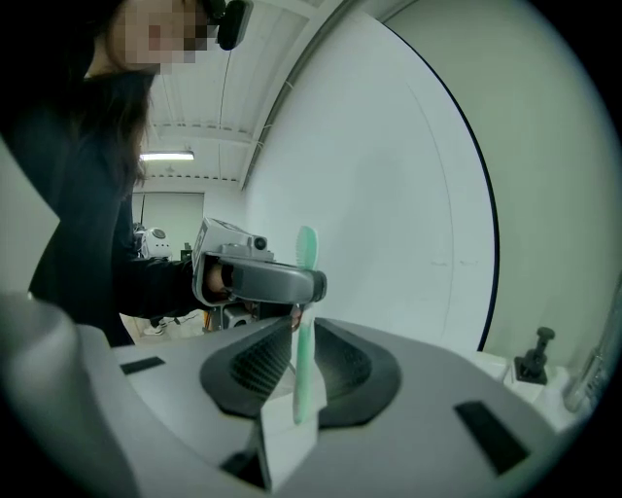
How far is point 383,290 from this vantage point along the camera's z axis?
1.373 ft

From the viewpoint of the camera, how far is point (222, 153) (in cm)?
225.5

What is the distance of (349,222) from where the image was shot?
544 mm

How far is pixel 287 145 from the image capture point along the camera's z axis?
3.596ft

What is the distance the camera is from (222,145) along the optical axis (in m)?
2.035

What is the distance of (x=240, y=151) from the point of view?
89.85 inches

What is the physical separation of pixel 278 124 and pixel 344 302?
6.089 ft

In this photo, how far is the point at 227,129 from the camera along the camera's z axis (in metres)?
1.674

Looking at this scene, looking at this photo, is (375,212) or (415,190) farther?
(375,212)

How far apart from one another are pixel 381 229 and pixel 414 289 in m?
0.202

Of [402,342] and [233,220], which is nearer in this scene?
[402,342]

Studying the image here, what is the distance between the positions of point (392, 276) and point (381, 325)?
16.7cm

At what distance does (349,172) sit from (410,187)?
263 mm

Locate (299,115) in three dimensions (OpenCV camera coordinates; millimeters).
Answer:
(-35, -1017, 891)

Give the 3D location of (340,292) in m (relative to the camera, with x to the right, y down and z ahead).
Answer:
(0.150, 0.182, 0.587)

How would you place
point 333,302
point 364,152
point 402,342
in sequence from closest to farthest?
point 402,342
point 364,152
point 333,302

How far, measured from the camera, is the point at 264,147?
184.5 cm

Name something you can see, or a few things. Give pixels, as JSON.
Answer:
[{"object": "toothbrush", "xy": [305, 256]}]
